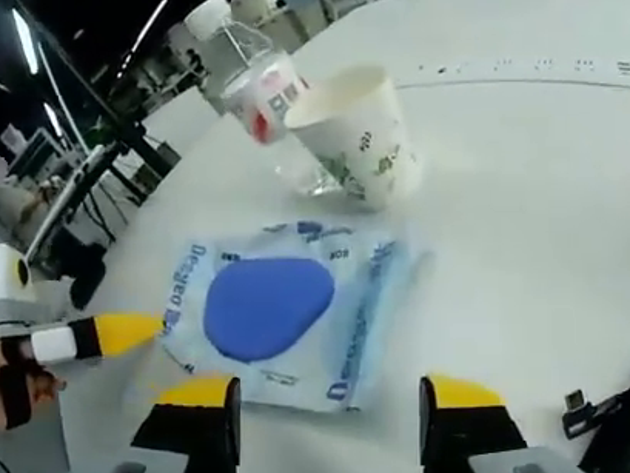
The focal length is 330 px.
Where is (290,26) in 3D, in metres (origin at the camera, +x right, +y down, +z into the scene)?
(-0.331, -2.693, 3.555)

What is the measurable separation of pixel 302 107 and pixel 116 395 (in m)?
0.309

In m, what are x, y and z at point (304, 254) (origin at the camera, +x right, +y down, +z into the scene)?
(-0.007, 0.012, 0.217)

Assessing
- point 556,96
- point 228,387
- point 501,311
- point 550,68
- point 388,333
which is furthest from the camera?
point 550,68

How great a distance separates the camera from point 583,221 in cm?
12.7

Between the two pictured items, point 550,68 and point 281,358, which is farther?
point 550,68

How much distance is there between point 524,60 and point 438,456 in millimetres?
334

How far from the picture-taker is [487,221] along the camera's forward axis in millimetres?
165

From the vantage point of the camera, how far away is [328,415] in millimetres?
144

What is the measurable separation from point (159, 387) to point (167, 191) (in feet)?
1.319

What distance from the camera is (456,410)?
0.246 ft

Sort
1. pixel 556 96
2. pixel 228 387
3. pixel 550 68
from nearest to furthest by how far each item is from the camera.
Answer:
pixel 228 387 → pixel 556 96 → pixel 550 68

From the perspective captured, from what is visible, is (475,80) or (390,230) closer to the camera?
(390,230)

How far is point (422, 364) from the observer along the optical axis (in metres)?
0.137

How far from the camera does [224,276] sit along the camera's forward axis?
0.245m

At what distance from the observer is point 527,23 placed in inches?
11.02

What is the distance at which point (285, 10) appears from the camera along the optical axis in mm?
3357

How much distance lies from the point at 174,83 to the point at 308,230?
17.759 ft

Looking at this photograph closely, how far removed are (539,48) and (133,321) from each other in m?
0.432

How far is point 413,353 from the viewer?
143mm

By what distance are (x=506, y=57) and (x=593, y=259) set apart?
24.9 centimetres

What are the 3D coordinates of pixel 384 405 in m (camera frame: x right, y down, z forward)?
(0.031, 0.078, 0.133)

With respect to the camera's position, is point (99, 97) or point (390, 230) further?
point (99, 97)
